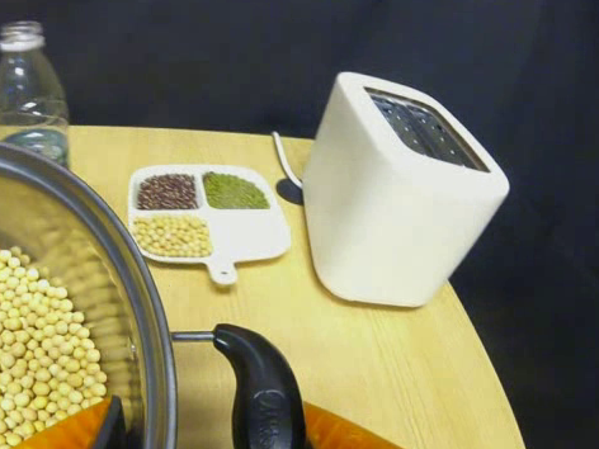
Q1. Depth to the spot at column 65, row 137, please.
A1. It's roughly 249 mm from the lens.

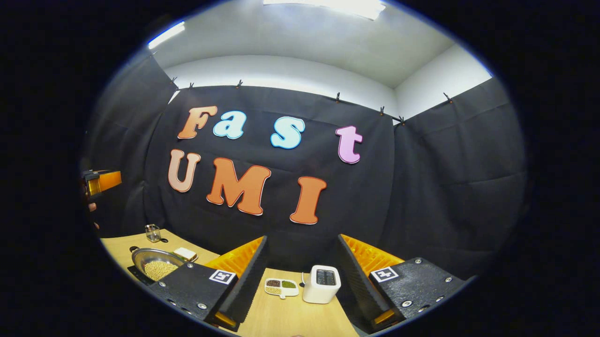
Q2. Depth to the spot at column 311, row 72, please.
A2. It's roughly 1715 mm from the lens.

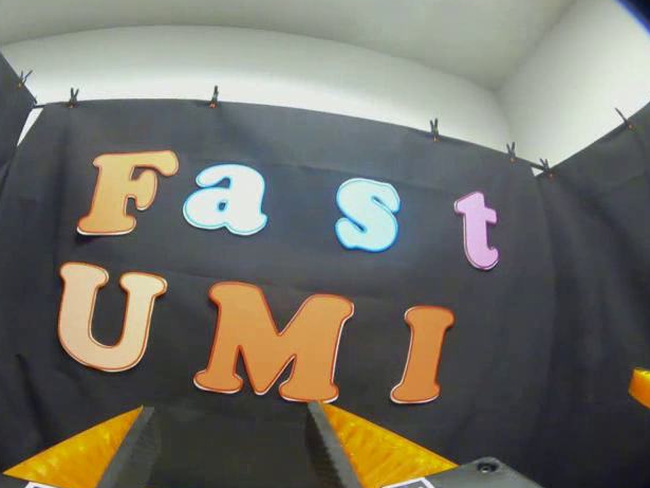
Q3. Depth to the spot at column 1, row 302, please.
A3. It's roughly 564 mm from the lens.

